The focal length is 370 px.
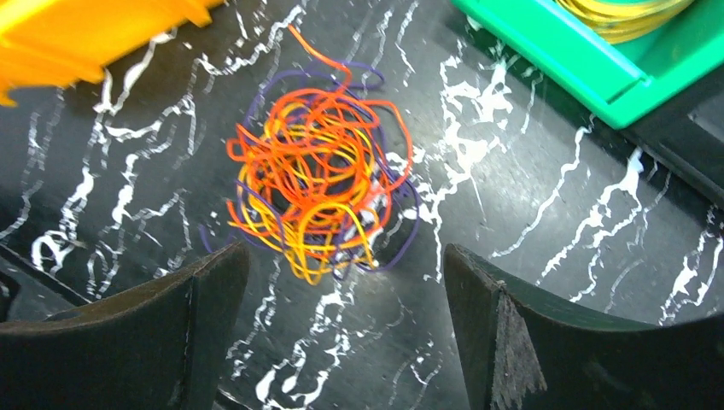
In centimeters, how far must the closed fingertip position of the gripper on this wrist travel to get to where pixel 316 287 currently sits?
11.8

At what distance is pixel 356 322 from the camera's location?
0.257 m

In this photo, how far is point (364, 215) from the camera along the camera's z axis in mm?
249

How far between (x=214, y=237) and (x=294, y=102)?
11.4cm

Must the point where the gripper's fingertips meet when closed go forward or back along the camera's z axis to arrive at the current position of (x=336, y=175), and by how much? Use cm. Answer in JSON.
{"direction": "forward", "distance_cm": 8.5}

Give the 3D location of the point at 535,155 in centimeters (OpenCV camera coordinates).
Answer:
(10.9, -3.4, 23.3)

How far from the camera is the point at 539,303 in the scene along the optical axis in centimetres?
8.2

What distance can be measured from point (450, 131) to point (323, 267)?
0.124 metres

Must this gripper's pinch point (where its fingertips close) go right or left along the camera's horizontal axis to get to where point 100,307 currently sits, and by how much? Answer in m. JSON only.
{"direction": "left", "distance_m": 0.052}

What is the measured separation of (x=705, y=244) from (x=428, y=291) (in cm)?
17.2

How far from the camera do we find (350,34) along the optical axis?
9.52 inches

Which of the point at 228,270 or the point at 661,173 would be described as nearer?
the point at 228,270

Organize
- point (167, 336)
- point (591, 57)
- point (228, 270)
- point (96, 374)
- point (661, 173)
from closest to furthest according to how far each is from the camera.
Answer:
point (96, 374) → point (167, 336) → point (228, 270) → point (591, 57) → point (661, 173)

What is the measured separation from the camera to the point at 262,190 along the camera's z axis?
24.0cm

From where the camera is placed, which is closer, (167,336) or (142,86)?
(167,336)

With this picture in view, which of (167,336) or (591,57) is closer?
(167,336)

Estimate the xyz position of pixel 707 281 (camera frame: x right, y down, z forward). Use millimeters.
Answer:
(213, 45, 226)

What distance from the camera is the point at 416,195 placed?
24.3 cm

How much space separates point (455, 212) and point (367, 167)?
66 millimetres

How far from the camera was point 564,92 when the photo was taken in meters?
0.228

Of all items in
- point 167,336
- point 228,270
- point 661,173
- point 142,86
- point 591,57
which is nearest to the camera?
point 167,336

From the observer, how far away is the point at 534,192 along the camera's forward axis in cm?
23.5

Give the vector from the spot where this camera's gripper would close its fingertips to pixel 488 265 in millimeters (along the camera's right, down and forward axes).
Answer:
(47, 0, -35)

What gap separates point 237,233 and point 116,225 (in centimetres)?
9.7

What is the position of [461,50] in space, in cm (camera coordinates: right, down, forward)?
(6.3, -10.0, 23.4)

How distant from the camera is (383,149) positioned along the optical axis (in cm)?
24.5
